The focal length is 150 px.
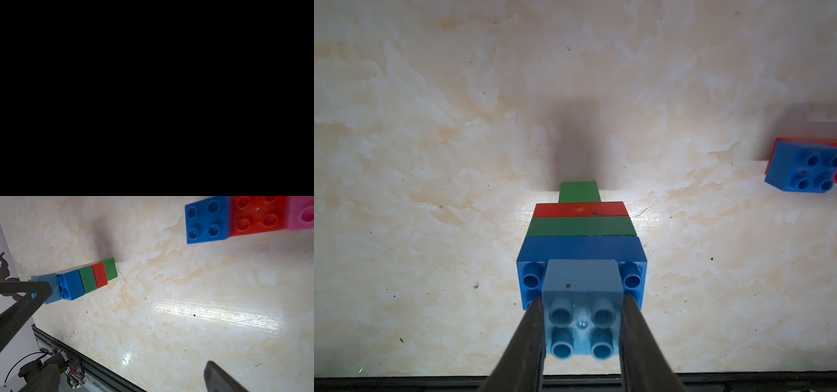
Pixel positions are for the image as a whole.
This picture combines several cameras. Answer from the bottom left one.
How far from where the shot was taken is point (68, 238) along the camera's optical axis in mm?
287

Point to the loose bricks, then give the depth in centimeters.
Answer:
[258, 208], 12.9 centimeters

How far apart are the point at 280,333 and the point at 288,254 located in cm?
7.3

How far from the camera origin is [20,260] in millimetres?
465

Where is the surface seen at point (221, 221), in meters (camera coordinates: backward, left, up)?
(-0.125, -0.049, 0.053)

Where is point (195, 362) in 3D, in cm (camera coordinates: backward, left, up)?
(-23.4, -5.2, -9.1)

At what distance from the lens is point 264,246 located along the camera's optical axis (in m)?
0.154

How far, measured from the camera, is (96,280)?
0.644ft

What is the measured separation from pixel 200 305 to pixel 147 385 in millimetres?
205

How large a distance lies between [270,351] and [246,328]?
2.9 centimetres

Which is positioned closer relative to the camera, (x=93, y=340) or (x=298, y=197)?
(x=298, y=197)

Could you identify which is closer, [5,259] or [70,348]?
[70,348]

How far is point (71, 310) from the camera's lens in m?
0.375

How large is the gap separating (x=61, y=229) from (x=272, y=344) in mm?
385

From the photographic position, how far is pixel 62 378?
0.597m

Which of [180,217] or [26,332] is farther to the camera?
[26,332]

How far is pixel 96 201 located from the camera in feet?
0.733

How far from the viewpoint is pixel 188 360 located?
0.786ft
